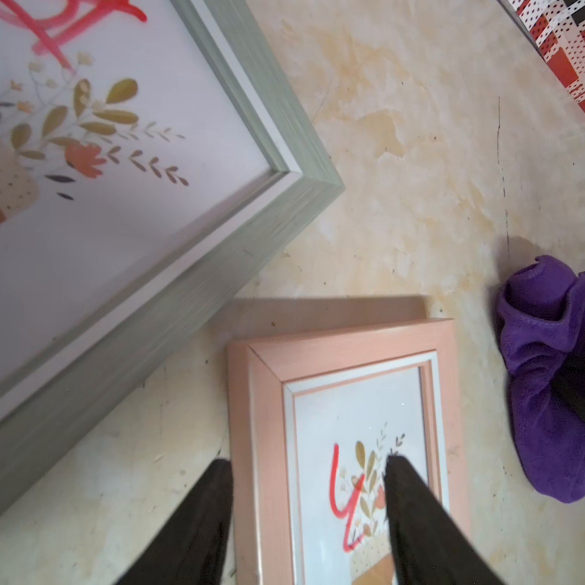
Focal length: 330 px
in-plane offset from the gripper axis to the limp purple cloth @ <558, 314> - Right: 20.1 cm, down: 4.7 cm.
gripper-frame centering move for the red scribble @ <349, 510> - Right: 2.3 cm, down: 8.2 cm.
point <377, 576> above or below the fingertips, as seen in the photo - Below.
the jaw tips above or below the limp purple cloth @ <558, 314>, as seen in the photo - Below.
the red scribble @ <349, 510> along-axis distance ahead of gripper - 3.9 cm.
